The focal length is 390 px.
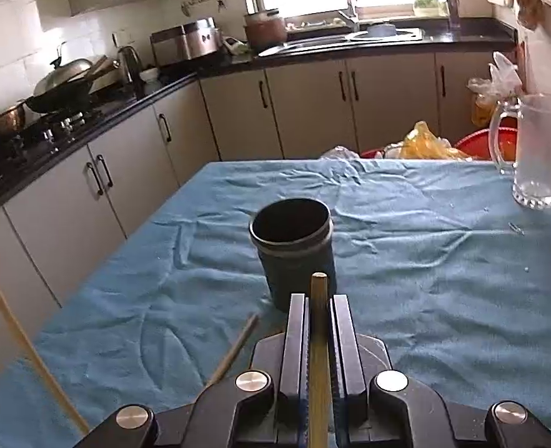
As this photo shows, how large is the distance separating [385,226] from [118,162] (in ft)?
3.732

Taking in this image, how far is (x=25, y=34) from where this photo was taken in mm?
1331

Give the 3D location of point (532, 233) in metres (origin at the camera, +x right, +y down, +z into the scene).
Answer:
(0.331, 0.016, 0.417)

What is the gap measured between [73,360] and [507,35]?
1.685 m

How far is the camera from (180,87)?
5.379 feet

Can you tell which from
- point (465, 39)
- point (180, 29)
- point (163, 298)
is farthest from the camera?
point (180, 29)

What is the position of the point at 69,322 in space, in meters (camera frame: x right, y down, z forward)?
(-0.283, 0.136, 0.459)

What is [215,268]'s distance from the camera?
50.6cm

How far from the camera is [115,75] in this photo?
188.3cm

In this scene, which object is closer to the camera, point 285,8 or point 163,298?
point 163,298

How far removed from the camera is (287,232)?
0.416m

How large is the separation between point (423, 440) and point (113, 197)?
1.428 m

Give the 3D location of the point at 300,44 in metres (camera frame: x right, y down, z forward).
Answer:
(0.112, -0.911, 1.794)

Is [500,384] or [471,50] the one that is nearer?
[500,384]

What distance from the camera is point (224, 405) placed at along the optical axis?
7.2 centimetres

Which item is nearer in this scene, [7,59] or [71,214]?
[71,214]

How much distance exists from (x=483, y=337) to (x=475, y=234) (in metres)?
0.168

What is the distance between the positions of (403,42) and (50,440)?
1.608 m

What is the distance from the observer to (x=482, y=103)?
1144 mm

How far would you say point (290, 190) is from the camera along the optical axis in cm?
64.6

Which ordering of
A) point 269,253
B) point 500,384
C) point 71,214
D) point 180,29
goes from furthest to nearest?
point 180,29
point 71,214
point 269,253
point 500,384

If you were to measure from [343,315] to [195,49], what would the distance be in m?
1.837

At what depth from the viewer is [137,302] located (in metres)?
0.478
